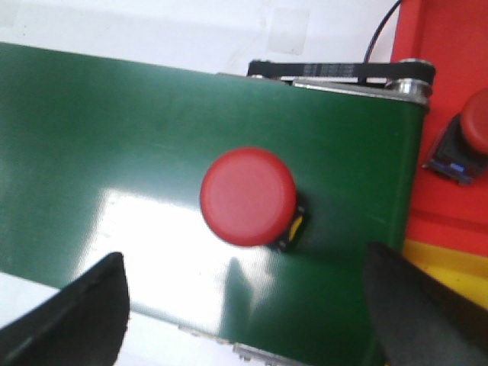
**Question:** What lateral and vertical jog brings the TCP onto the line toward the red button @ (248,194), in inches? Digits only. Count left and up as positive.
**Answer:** 0.0, 0.7

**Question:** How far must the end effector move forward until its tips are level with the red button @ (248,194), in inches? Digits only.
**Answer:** 0.9

